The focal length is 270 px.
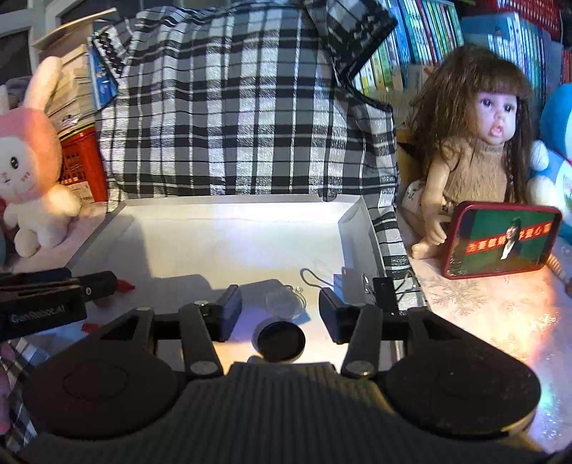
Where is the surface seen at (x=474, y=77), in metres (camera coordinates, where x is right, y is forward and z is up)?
(0.182, 0.175, 0.143)

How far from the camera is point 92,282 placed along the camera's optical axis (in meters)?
0.146

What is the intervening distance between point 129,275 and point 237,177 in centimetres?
16.6

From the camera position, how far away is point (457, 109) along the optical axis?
206 millimetres

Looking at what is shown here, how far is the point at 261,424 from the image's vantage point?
3.9 centimetres

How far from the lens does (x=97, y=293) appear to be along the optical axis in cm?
15.0

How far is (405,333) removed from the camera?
7.5 centimetres

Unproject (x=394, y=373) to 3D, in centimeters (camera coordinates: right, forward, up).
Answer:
(2.5, 5.1, -3.4)

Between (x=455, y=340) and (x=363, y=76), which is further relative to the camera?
(x=363, y=76)

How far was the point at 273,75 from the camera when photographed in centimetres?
27.0

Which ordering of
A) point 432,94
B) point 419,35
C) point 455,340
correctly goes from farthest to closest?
point 419,35
point 432,94
point 455,340

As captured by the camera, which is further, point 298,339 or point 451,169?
point 451,169

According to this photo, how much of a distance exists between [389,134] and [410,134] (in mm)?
60

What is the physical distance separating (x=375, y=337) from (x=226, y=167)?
27.4 cm

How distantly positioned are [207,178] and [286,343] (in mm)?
212

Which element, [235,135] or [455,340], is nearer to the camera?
[455,340]

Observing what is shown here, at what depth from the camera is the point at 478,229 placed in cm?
19.5

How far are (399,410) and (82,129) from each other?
0.476 m

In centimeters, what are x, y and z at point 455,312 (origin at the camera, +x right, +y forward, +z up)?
(15.0, 18.8, -7.5)

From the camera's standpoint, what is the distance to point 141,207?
30.6 cm

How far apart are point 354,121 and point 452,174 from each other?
0.128m

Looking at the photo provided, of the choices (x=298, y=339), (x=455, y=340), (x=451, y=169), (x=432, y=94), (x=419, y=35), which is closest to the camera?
(x=455, y=340)

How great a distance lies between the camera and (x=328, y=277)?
0.232 meters
